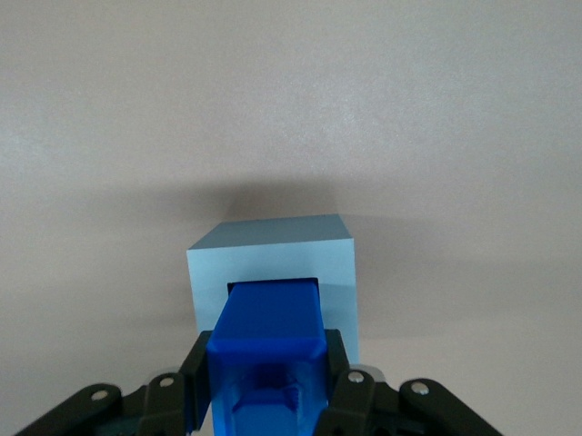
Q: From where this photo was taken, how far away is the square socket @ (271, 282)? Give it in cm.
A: 19.2 centimetres or so.
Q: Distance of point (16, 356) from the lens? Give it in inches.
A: About 11.4 inches.
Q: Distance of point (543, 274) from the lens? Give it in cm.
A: 26.8 centimetres.
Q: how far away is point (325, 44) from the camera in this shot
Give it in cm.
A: Point (325, 44) sits about 24.2 centimetres away.
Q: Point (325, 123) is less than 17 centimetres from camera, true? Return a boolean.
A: false
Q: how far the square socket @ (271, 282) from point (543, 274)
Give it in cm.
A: 21.9 centimetres
